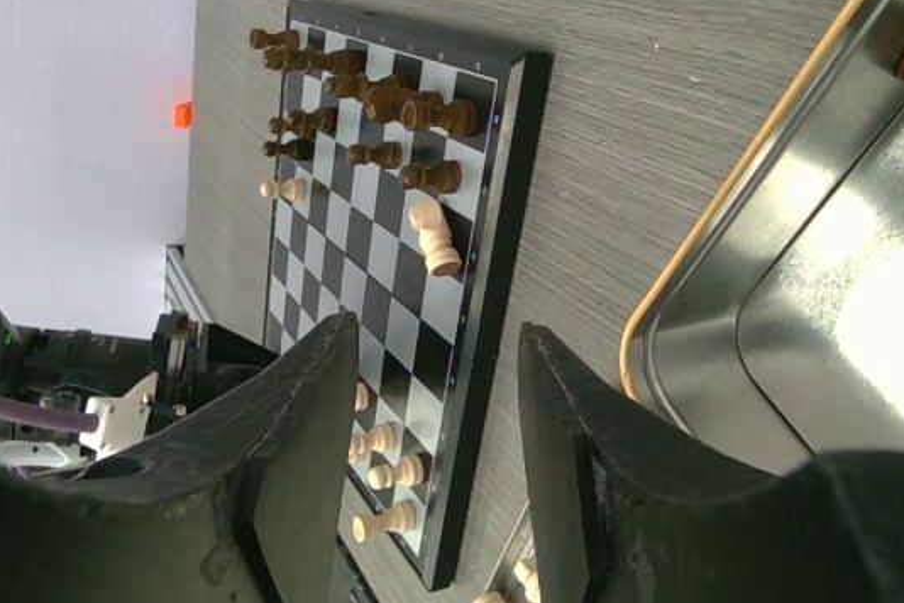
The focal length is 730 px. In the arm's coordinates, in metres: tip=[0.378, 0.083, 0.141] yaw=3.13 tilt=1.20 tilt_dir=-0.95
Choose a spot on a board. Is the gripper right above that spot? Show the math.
Board: pixel (346, 258)
Going straight down, the gripper lands at: (789, 304)
Error right in the picture ≈ -0.290 m
Error up in the picture ≈ 0.005 m
Picture right, in the arm's axes = (cos(yaw), sin(yaw)) = (cos(3.13), sin(3.13)) = (-1.000, 0.012)
Picture up, in the arm's axes = (-sin(yaw), cos(yaw)) = (-0.012, -1.000)
Move = error right × picture right + error up × picture up = -0.290 × (-1.000, 0.012) + 0.005 × (-0.012, -1.000) = (0.290, -0.008) m
Goal = tip + move = (0.378, 0.083) + (0.290, -0.008) = (0.668, 0.075) m
Distance to move = √(0.290² + (-0.008)²) = 0.290 m
Lined up (within 0.02 m)? 0.290 ≥ 0.02, so no
